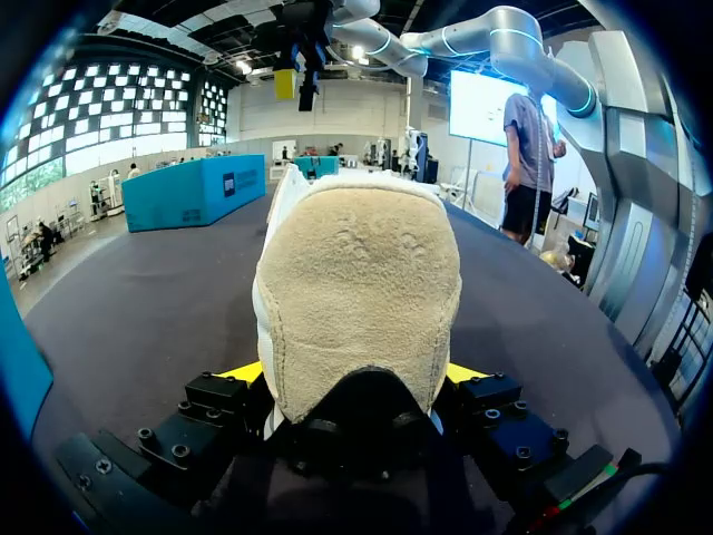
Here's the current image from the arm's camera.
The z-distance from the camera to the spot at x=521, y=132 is 1.0 metres.
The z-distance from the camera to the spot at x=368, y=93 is 4.8 metres.
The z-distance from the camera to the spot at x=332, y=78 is 4.6 metres.
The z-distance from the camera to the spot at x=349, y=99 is 4.9 metres.
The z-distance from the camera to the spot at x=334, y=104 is 5.0 metres.
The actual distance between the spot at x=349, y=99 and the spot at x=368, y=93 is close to 0.5 metres.
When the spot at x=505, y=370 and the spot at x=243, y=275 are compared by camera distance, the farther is the spot at x=243, y=275.
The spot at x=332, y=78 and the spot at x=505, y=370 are 6.9 metres apart.
